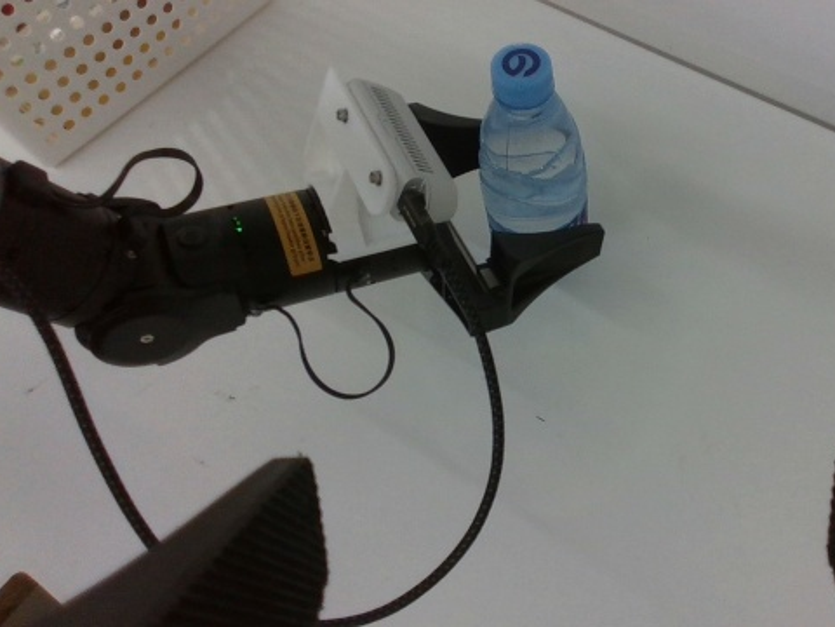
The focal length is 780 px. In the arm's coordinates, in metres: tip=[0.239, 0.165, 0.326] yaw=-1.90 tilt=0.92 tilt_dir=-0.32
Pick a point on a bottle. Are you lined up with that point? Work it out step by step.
Bottle: pixel (534, 166)
Where the gripper would land, going straight down: below the picture
Offset right in the picture ≈ -0.015 m
Offset up in the picture ≈ 0.277 m
Picture right, in the arm's axes = (cos(yaw), sin(yaw)) = (cos(-1.90), sin(-1.90)) = (-0.323, -0.946)
Picture up, in the arm's axes = (-sin(yaw), cos(yaw)) = (0.946, -0.323)
Move = offset right × picture right + offset up × picture up = -0.015 × (-0.323, -0.946) + 0.277 × (0.946, -0.323) = (0.267, -0.075) m
New position = tip + move = (0.239, 0.165) + (0.267, -0.075) = (0.506, 0.090) m
Length of the move = √(0.267² + (-0.075)²) = 0.277 m
Lined up (within 0.02 m)? 0.277 ≥ 0.02, so no
